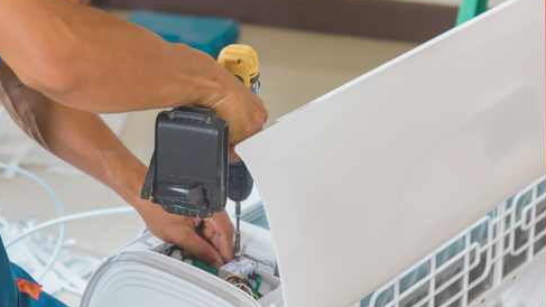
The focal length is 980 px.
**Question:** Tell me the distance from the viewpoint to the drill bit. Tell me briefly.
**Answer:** About 1.40m from the camera.

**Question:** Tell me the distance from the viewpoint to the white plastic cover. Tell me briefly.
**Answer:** About 1.33m from the camera.

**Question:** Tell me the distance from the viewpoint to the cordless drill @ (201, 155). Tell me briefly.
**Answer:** About 1.17m from the camera.

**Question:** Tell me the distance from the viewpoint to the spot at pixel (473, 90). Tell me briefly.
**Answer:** About 1.42m from the camera.

